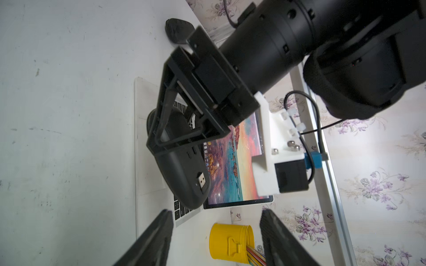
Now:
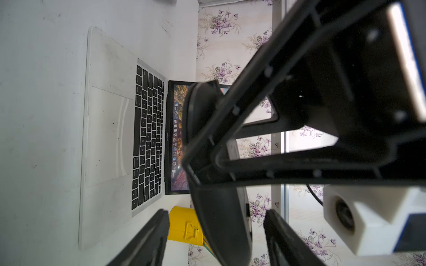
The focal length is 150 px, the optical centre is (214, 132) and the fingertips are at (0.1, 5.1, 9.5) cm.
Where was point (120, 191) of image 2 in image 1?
[164, 201]
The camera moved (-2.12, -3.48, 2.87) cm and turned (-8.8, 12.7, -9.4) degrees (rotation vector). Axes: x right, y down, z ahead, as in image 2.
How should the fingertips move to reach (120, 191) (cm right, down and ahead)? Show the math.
In image 1: (164, 201)
Lens distortion: small, but non-square pixels can throw off triangulation
Estimated depth ≈ 27.4 cm
Right of the camera ≈ -17.2 cm
Down from the camera ≈ 10.2 cm
Offset = (right, down, depth) - fingertips = (-17.2, 10.2, 27.4) - (0.1, 5.1, 9.5) = (-17.3, 5.1, 17.9) cm
Between the fingers? no
